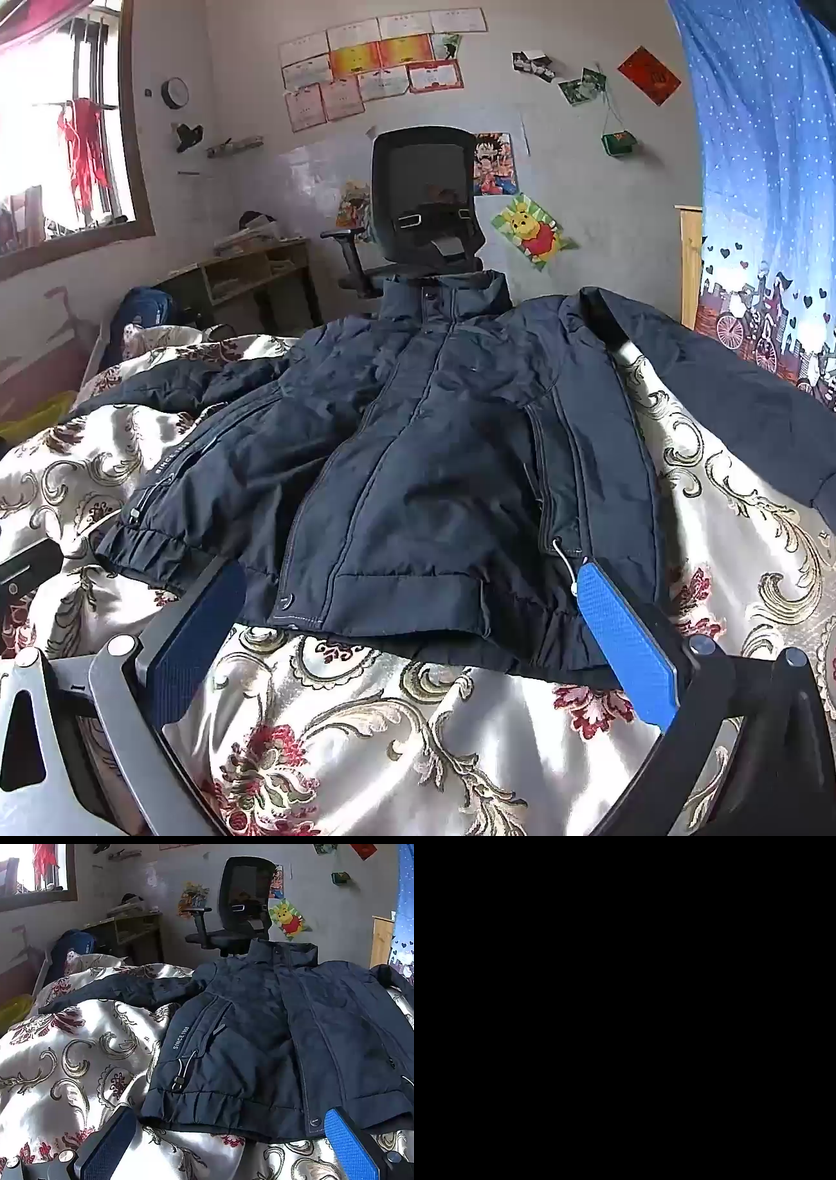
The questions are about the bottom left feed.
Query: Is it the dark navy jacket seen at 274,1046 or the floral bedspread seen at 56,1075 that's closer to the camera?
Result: floral bedspread
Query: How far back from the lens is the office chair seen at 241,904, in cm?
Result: 119.4
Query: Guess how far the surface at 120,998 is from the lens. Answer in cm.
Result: 46.0
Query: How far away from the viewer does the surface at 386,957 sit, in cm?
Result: 118.4
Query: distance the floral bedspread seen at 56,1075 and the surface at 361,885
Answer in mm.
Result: 2705
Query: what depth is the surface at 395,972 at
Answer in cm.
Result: 37.1
